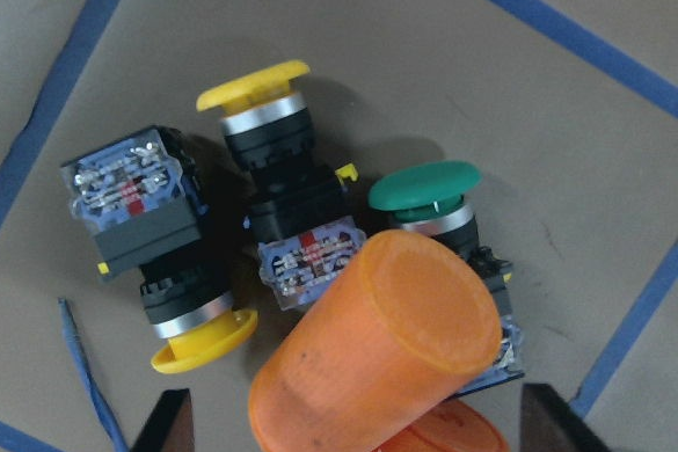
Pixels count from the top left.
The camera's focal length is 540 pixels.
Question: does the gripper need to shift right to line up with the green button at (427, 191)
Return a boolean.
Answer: True

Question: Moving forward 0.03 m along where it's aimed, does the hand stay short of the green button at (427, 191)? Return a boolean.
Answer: False

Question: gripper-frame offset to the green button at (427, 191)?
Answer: Right: 0.025 m, up: 0.060 m and forward: 0.019 m

